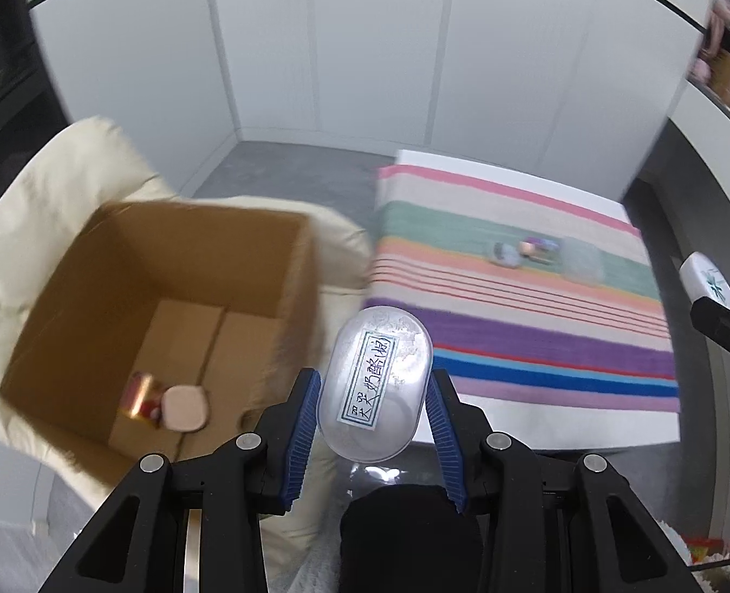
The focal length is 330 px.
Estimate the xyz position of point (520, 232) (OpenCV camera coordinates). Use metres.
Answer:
(0.267, -0.110, 0.524)

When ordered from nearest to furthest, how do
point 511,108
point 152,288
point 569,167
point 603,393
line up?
point 603,393 < point 152,288 < point 511,108 < point 569,167

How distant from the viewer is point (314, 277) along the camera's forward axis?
1.083 ft

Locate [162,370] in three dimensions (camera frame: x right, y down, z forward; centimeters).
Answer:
(-30.2, 10.9, 42.1)

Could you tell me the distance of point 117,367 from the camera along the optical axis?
384mm

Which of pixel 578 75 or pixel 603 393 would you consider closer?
pixel 603 393

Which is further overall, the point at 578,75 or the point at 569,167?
the point at 569,167

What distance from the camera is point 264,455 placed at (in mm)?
75

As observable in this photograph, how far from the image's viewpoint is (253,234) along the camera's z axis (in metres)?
0.33

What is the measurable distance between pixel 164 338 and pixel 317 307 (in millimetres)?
276

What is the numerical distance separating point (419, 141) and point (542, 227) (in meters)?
0.88

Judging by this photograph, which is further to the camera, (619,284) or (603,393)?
(619,284)

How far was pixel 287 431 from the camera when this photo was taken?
0.278 feet

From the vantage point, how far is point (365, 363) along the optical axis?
0.388 ft

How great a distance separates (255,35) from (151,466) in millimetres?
1437

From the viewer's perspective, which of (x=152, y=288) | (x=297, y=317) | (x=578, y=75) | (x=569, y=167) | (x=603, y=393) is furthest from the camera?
(x=569, y=167)

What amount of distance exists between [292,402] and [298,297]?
17.7 centimetres

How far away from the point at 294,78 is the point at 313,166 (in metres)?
0.39

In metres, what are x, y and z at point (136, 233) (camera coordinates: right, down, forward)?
(-0.296, -0.081, 0.353)

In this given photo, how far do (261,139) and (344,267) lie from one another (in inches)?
50.05

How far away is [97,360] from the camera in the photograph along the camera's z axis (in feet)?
1.12

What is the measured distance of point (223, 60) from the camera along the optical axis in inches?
41.88

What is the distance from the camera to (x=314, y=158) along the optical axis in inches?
52.90
